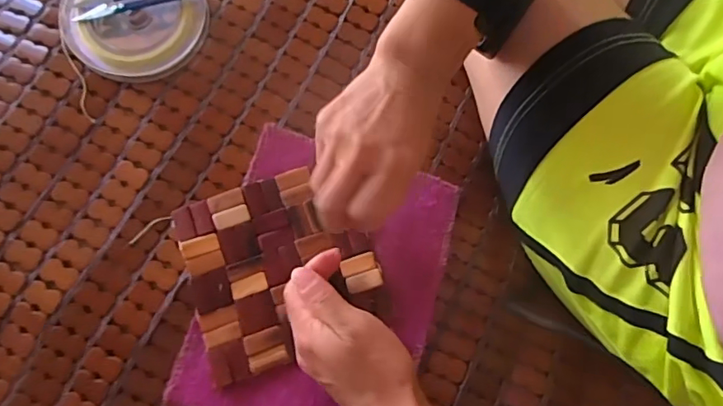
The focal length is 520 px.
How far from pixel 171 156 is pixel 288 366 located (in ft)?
0.628

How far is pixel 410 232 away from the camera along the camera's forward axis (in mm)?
426

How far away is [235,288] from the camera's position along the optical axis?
1.339 feet

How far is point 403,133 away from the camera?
1.097 feet

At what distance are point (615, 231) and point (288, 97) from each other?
0.278 metres

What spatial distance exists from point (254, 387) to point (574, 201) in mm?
268

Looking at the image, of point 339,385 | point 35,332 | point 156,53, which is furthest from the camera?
point 156,53

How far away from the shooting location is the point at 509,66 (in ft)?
1.295

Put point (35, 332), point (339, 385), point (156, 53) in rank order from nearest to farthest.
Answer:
point (339, 385)
point (35, 332)
point (156, 53)

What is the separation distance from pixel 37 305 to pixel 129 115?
16.1cm

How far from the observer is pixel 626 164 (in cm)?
35.8

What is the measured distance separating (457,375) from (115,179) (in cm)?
31.4

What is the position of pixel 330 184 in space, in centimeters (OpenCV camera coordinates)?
(-2.0, -1.2, 34.3)

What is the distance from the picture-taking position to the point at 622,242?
358mm

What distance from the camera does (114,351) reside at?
394mm

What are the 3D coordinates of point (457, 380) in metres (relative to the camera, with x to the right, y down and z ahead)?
(0.075, 0.137, 0.410)

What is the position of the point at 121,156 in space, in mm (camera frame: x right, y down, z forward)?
(-195, -38, 430)

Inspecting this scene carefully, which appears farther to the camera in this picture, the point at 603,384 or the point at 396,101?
the point at 603,384

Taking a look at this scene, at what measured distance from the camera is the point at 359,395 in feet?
1.039

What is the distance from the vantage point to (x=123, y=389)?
39.0cm

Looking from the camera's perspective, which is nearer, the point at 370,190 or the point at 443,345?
the point at 370,190

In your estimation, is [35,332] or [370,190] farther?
[35,332]
